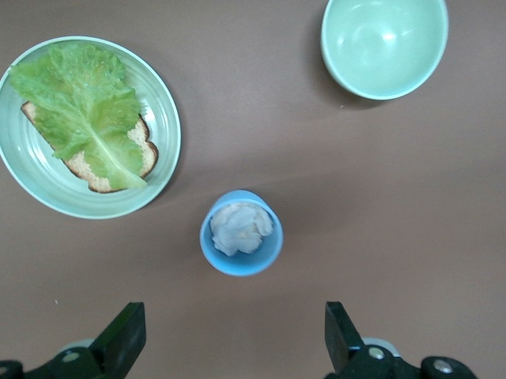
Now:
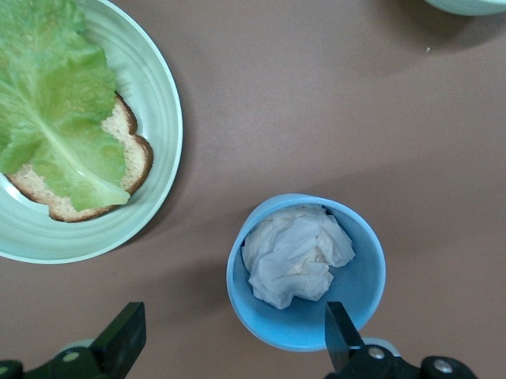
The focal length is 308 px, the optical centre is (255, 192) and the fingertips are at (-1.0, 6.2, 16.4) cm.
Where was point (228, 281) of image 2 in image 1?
[201, 236]
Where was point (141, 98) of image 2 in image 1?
[153, 116]
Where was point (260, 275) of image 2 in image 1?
[219, 236]
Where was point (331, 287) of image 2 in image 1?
[260, 246]
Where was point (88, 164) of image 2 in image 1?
[121, 161]
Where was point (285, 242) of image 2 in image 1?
[235, 218]
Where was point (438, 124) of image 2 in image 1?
[342, 154]
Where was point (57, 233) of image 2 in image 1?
[91, 199]
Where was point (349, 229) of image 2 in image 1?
[272, 215]
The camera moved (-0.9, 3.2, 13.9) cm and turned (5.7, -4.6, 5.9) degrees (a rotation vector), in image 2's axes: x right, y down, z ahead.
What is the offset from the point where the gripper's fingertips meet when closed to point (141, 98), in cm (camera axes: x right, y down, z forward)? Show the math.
In image 1: (153, 116)
Lens distortion: small
Without the rotation = (153, 116) rotated by (-5.7, 4.6, -5.9) degrees = (176, 158)
Shift in y = 158 - 98 = 60 px
Pixels from centre = 158 - 192 = -34 px
Depth = (focal length * move down - pixels from centre * move ahead) / shift = (308 * 3.2 - (-34) * 13.9) / 60 = (985.6 - (-472.6)) / 60 = 1458.2 / 60 = 24.3 cm
Right of the camera = (x - centre x) * depth / focal length = (141 - 255) * 24.3 / 308 = -9.0 cm
Down from the camera = (y - centre y) * depth / focal length = (98 - 192) * 24.3 / 308 = -7.4 cm
Offset = (right, down, depth) - fingertips = (-9.0, -7.4, 24.3) - (-1.0, 6.2, 16.4) = (-8.0, -13.6, 7.9) cm
Would closing now pinch that exact spot? no
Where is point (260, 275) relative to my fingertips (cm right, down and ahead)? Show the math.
In image 1: (219, 236)
Lens distortion: small, but the parallax is too slight for a reliable depth
Depth by eye ≈ 18.8 cm
Right of the camera = (x - centre x) * depth / focal length = (260 - 255) * 18.8 / 308 = 0.3 cm
Down from the camera = (y - centre y) * depth / focal length = (275 - 192) * 18.8 / 308 = 5.1 cm
Offset = (right, down, depth) - fingertips = (0.3, 5.1, 18.8) - (-1.0, 6.2, 16.4) = (1.3, -1.1, 2.4) cm
Would closing now pinch that exact spot? no
